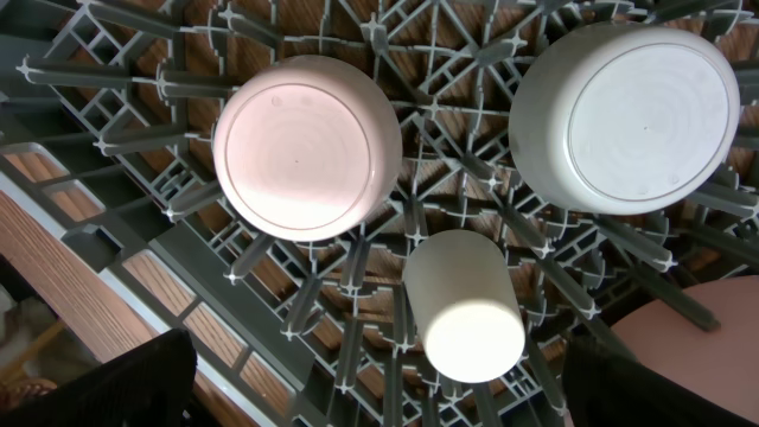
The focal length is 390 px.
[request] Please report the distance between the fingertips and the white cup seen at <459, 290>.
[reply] My estimate: 12.9 centimeters.
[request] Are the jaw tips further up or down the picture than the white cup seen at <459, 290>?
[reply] The jaw tips are further down in the picture.
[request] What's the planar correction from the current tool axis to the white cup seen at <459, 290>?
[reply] Go 4.5 centimeters right and 6.1 centimeters down.
